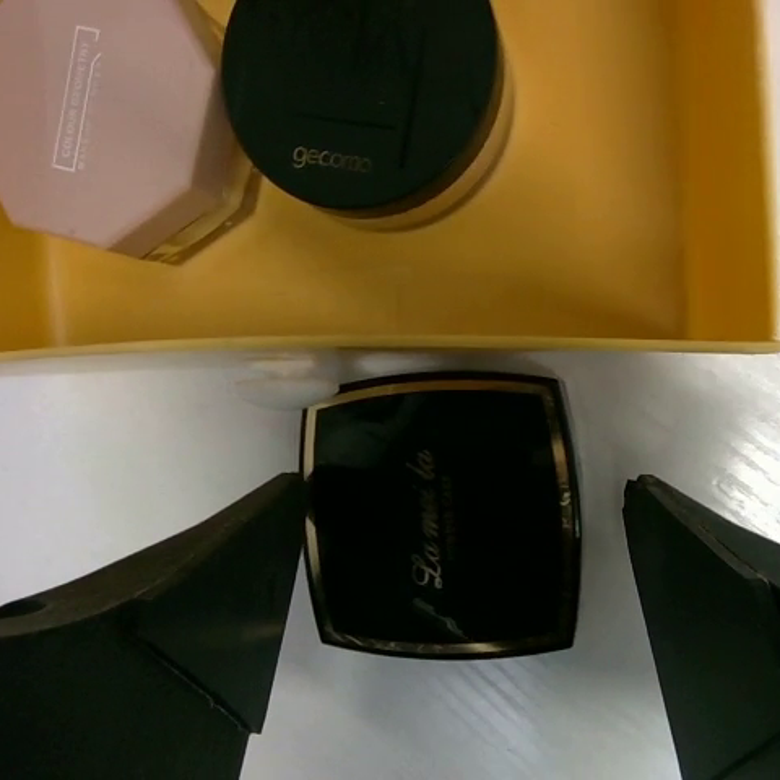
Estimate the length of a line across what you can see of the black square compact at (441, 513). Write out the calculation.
Real size ≈ 6.7 cm
Edges: (435, 373), (449, 659)
Apparent size = sqrt((449 - 435)^2 + (659 - 373)^2) = 286 px
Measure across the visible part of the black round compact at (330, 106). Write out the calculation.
Real size ≈ 6.0 cm
Edges: (226, 106), (494, 106)
Apparent size = 494 - 226 = 268 px
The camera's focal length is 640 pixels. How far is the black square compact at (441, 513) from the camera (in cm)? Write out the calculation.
Distance = focal length * real size / apparent size = 640 * 6.7 / 286 = 15.0 cm
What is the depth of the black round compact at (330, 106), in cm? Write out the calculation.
Distance = focal length * real size / apparent size = 640 * 6.0 / 268 = 14.3 cm
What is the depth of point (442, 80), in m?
0.131
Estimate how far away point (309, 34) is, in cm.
13.6
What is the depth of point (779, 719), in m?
0.078
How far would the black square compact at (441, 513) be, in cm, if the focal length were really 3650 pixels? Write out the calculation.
Distance = focal length * real size / apparent size = 3650 * 6.7 / 286 = 85.5 cm
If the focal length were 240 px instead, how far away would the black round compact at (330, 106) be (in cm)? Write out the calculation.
Distance = focal length * real size / apparent size = 240 * 6.0 / 268 = 5.4 cm
